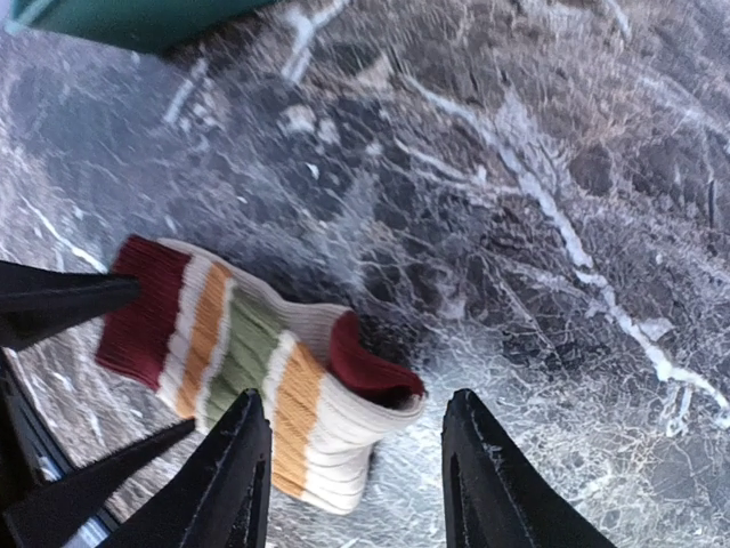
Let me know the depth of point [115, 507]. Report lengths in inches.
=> The camera is 9.5 inches from point [115, 507].
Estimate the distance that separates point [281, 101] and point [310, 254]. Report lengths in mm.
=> Best guess: 65 millimeters.
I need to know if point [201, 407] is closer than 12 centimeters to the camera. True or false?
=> false
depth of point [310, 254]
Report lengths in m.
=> 0.151 meters.
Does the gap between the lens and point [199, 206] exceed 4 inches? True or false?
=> true
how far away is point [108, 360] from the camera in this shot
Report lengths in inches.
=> Looks like 6.5 inches.
